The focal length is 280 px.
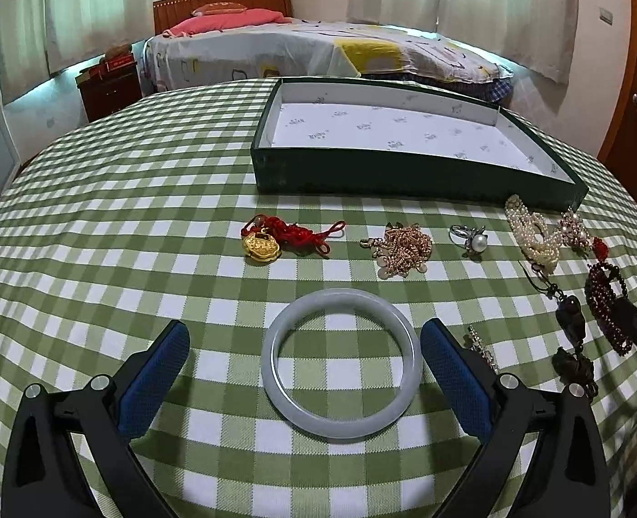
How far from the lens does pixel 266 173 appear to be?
178 millimetres

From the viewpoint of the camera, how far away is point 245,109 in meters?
0.310

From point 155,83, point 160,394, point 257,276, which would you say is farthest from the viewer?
point 155,83

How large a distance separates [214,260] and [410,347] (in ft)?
0.370

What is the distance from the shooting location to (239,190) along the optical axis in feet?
0.638

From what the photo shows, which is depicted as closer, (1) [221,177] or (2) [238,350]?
(2) [238,350]

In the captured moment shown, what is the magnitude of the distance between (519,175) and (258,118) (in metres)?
0.275

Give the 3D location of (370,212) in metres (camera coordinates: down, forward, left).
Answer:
(-0.030, 0.183, -0.035)

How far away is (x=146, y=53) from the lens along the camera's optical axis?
135.1cm

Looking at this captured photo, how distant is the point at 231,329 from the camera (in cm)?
12.5

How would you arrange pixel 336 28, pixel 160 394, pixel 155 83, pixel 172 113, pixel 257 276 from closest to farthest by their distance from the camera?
pixel 160 394 → pixel 257 276 → pixel 172 113 → pixel 336 28 → pixel 155 83

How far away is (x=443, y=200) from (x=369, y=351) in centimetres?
13.5

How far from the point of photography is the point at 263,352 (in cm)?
11.5

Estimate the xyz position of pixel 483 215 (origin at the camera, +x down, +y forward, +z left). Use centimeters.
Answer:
(-3.2, 19.0, -12.9)

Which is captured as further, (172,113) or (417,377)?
(172,113)

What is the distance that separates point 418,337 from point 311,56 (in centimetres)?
61.7

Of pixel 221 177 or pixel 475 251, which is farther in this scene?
pixel 221 177

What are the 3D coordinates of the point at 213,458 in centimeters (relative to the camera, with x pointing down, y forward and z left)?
(8.0, 8.5, 4.0)

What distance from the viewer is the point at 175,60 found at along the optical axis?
1.023 meters

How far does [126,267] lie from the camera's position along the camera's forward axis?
143 mm

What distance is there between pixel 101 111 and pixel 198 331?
2126mm

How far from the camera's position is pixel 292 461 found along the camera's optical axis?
8.7 centimetres

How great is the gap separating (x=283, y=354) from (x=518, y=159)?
1.131ft
